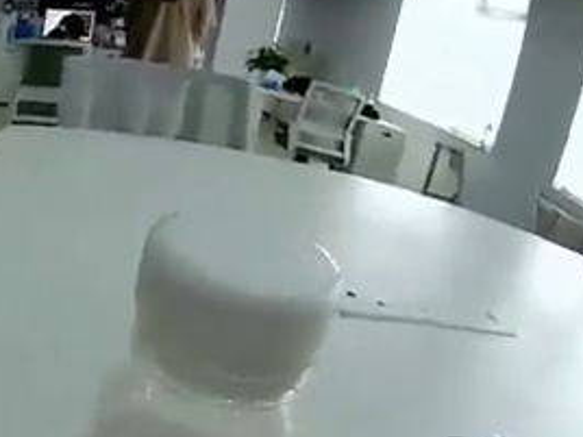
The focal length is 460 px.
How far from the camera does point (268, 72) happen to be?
3616 mm

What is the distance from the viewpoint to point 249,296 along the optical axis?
0.184 feet

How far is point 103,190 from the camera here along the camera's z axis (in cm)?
55.6

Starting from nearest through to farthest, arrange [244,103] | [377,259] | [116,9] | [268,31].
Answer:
[377,259], [244,103], [116,9], [268,31]

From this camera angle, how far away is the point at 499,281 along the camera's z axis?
0.730m

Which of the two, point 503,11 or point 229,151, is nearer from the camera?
point 229,151

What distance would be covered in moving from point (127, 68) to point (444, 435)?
93.2cm

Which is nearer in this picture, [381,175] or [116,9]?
[116,9]

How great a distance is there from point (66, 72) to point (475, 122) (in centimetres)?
331.6

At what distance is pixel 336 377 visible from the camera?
1.107ft

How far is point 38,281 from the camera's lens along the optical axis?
12.91 inches

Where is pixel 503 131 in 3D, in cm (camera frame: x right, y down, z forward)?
(160.5, -71.6, 315.9)

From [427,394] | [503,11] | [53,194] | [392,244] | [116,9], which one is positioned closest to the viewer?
[427,394]

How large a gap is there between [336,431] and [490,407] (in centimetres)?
18.5

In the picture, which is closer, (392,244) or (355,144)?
(392,244)

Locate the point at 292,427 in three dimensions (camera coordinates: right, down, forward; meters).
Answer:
(0.005, 0.131, 0.272)

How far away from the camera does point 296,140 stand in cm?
336.5

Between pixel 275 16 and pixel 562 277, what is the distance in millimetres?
5288

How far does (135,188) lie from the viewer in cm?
59.4

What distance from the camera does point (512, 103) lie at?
3.104 metres

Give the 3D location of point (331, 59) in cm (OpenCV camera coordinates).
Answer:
(57.4, -196.5, 546.4)

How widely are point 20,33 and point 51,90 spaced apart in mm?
2328

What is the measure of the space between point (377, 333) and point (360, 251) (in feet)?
0.661
